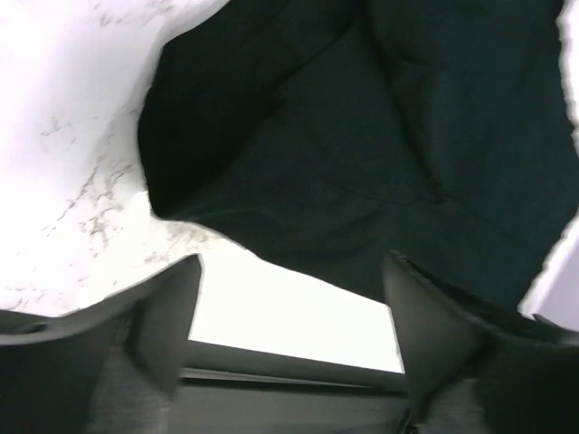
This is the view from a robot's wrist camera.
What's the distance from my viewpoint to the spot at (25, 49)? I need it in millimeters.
150 mm
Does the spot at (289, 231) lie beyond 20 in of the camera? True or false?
False
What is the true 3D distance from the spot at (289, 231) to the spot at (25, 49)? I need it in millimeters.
179 mm
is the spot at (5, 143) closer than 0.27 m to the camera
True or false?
True
